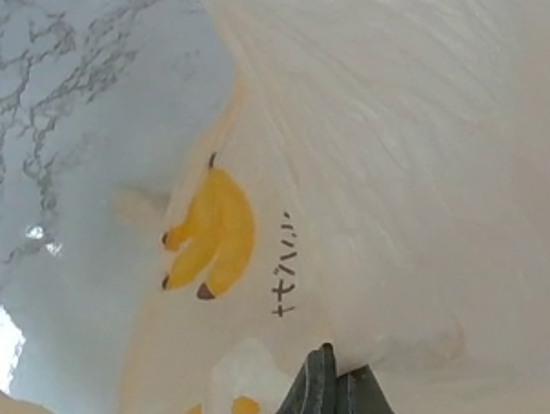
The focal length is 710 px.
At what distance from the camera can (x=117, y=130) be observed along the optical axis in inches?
12.95

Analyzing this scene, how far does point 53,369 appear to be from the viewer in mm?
326

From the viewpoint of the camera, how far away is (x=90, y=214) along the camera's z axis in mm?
328

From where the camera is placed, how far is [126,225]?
32.8cm

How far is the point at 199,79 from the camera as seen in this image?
12.99 inches

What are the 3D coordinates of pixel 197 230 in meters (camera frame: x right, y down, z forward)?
(-0.034, 0.011, 0.323)

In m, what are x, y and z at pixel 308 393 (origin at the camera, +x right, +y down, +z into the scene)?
(0.006, 0.030, 0.114)

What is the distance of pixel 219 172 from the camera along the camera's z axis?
0.323 m

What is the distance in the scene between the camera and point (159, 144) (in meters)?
0.329

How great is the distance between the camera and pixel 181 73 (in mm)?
330

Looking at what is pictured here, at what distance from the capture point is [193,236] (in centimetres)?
32.3

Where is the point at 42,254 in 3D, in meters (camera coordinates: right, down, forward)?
(-0.103, 0.022, 0.327)
